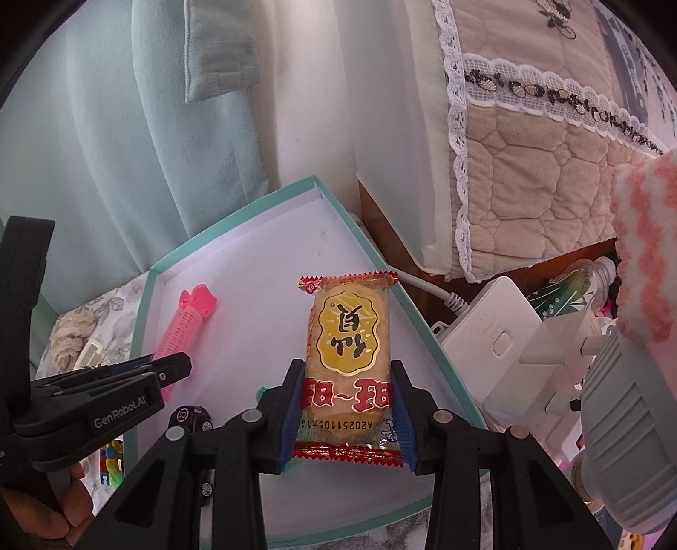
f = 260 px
Pixel <323, 350> from pixel <357, 404>, distance?
A. 0.10 metres
B. 0.20 metres
C. 0.05 metres
D. 0.03 metres
D
Answer this for the image: pixel <264, 210> closer to the camera than pixel <357, 404>?
A. No
B. Yes
A
How far from the camera would you say pixel <461, 131> is?
A. 0.28 metres
B. 0.13 metres
B
distance from camera to pixel <323, 350>?
A. 0.25 metres
B. 0.11 metres
C. 0.02 metres
D. 0.05 metres
B
Length of the straight line joining pixel <366, 436> and pixel <461, 131>?
A. 0.43 metres
B. 0.27 metres
C. 0.17 metres
D. 0.68 metres
C
Depth reading at pixel <366, 436>?
A. 0.07 metres
B. 0.13 metres
C. 0.09 metres
C
Please report how much more distance separates the camera from pixel <140, 325> than from pixel <412, 395>.
A. 0.03 metres
B. 0.06 metres
C. 0.12 metres
D. 0.24 metres
C
